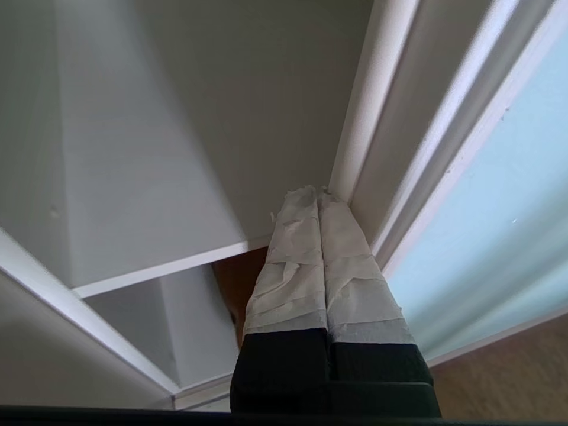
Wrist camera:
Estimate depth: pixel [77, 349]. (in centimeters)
30.8 cm or so.
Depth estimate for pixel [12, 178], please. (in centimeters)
It's roughly 22.9 cm from the lens.
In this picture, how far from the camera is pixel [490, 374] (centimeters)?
About 78.7 cm.
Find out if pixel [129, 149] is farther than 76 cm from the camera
No.
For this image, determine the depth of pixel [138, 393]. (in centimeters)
Roughly 45.5 cm from the viewpoint.
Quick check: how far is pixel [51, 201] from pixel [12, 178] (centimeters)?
Around 5.1 cm.
